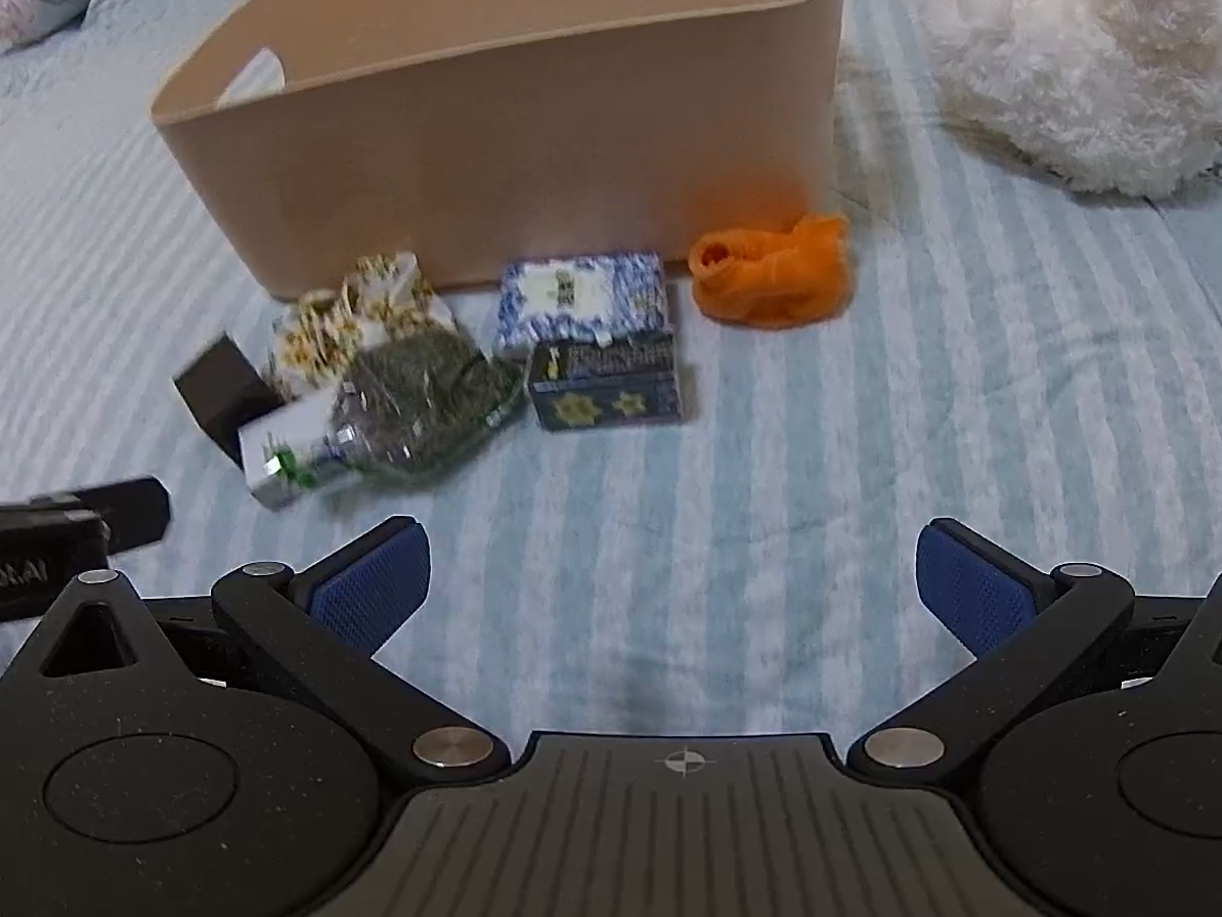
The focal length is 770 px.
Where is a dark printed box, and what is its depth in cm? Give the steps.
Location: (582, 385)
Edge pixels: (528, 388), (677, 375)
Size in pixels = √((677 − 528)² + (388 − 375)²) = 150 px
Actual size ≈ 5.1 cm
Depth = focal length × actual size ÷ size in pixels = 770 × 5.1 ÷ 150 = 26.2 cm
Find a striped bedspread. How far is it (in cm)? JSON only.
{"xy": [1134, 389], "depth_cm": 25.5}
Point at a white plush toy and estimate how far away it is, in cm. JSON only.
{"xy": [1083, 29], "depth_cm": 29.4}
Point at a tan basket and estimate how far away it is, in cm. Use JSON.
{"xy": [594, 71], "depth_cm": 23.8}
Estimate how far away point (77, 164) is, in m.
0.466
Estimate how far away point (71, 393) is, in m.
0.305
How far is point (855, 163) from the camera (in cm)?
35.4
